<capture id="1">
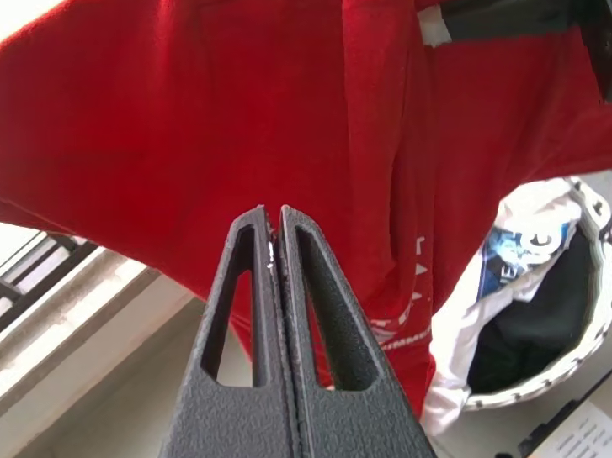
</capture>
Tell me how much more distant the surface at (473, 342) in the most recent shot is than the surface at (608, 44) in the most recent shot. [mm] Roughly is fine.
506 mm farther.

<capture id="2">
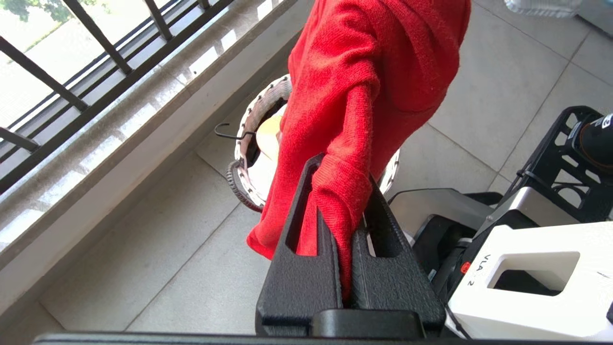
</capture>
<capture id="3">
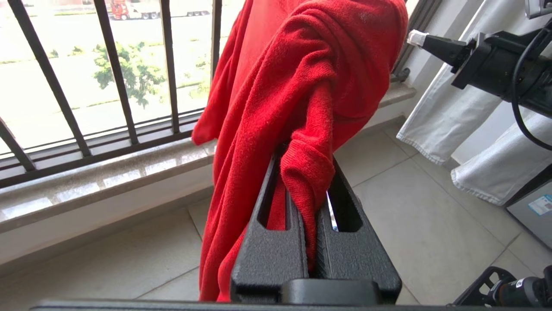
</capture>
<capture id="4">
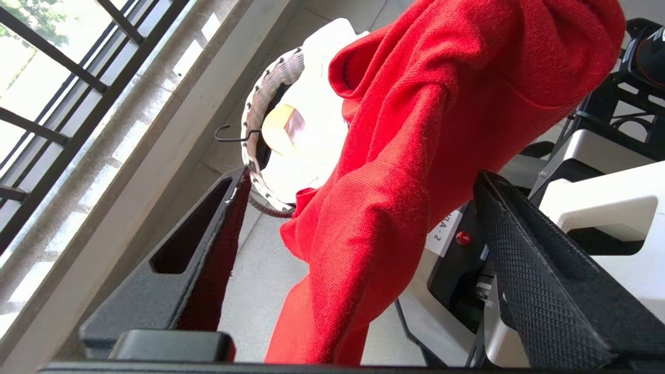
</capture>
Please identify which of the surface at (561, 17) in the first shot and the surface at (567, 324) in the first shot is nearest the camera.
The surface at (561, 17) in the first shot, I think.

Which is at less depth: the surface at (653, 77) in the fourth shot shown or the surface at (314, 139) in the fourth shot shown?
That would be the surface at (653, 77) in the fourth shot shown.

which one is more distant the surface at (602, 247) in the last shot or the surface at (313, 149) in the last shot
The farther one is the surface at (313, 149) in the last shot.

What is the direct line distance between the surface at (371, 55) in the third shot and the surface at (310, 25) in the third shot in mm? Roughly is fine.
32 mm

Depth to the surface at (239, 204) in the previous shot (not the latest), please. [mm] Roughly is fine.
Estimated at 137 mm.

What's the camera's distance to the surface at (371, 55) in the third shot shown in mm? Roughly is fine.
Maybe 131 mm.

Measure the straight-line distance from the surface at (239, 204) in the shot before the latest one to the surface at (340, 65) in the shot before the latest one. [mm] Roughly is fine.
Approximately 83 mm.

